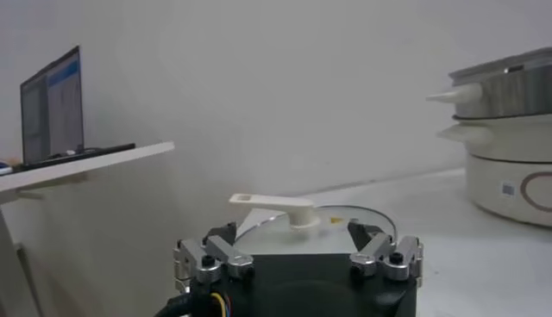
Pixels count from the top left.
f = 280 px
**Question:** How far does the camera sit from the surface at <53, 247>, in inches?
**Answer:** about 40.3 in

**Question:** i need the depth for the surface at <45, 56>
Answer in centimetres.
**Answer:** about 87.5 cm

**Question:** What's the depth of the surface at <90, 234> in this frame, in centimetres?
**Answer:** about 97.3 cm

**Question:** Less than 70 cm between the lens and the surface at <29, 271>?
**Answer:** nope

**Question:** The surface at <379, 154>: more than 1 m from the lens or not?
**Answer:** nope

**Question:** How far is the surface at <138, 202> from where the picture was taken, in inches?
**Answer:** about 35.5 in

